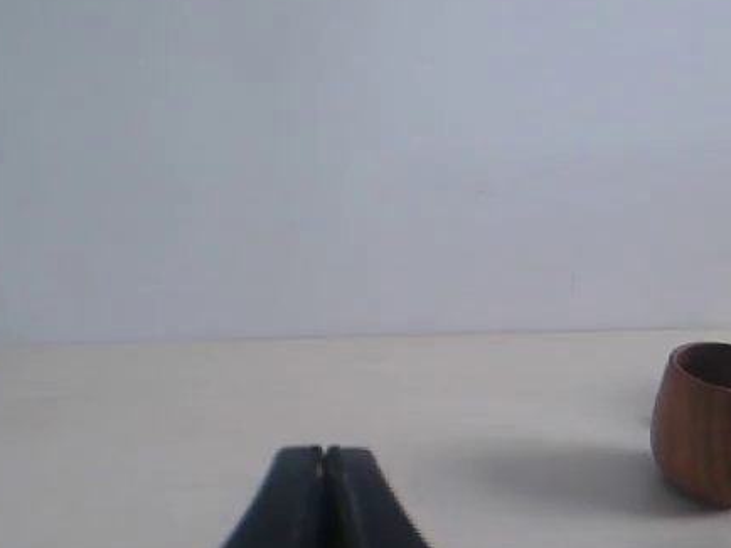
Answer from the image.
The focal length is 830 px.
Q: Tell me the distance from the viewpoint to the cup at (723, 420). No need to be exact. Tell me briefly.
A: 465 mm or so.
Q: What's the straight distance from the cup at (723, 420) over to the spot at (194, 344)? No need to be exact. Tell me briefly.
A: Just about 407 mm.
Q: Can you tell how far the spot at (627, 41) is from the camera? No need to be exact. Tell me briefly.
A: Maybe 631 mm.
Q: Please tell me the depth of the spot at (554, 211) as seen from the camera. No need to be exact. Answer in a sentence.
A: It's roughly 678 mm from the lens.
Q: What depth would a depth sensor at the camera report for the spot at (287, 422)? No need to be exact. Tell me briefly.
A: Looks like 572 mm.
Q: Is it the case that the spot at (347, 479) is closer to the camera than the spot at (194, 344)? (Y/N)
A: Y.
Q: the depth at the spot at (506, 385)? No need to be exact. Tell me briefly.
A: Approximately 626 mm.
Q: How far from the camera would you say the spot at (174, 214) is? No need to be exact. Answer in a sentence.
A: The camera is 653 mm from the spot at (174, 214).
